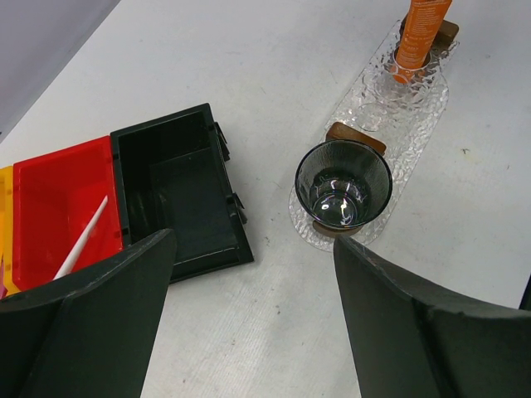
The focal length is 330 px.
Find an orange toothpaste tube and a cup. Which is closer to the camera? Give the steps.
Orange toothpaste tube: at (426, 14), depth ~ 30.6 cm
Cup: at (343, 180), depth ~ 33.8 cm
Compare the depths: 30.6 < 33.8
Closer: orange toothpaste tube
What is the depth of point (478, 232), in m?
0.361
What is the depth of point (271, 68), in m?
0.469
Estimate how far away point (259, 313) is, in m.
0.364
